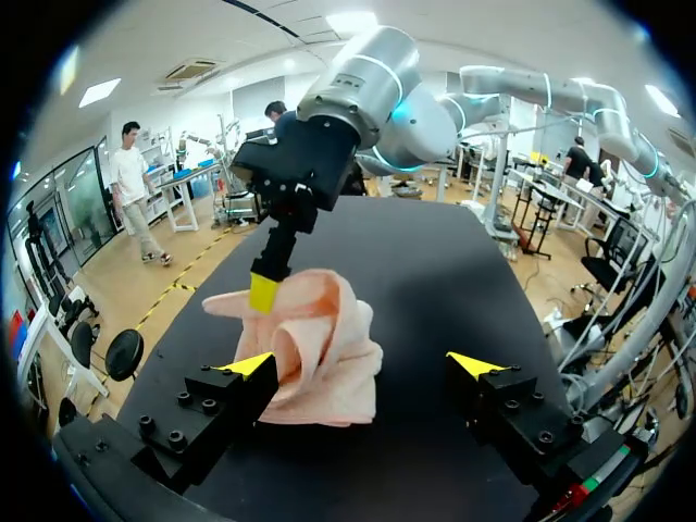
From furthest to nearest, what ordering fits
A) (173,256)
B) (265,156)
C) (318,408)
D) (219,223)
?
(219,223), (173,256), (318,408), (265,156)

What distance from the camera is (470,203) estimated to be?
2522 millimetres

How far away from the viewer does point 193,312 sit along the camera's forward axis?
356 millimetres

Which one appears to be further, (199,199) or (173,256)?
(199,199)

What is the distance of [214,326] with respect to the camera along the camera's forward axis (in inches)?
13.18

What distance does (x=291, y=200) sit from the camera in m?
0.180

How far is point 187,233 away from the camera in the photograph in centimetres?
231.5

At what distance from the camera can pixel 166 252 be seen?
6.464 feet

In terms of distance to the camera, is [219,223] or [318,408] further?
[219,223]

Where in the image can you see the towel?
(321,353)

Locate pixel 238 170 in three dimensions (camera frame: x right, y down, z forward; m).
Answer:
(-0.112, -0.094, 0.181)

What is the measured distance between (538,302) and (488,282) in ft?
4.809

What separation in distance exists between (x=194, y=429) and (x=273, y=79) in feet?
18.565

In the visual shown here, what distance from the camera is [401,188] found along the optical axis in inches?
89.59

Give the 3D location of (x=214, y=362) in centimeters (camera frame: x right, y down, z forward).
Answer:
(-21.5, 13.9, 27.8)

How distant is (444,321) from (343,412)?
0.726 feet

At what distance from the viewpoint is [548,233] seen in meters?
2.291

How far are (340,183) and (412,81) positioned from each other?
0.159 metres
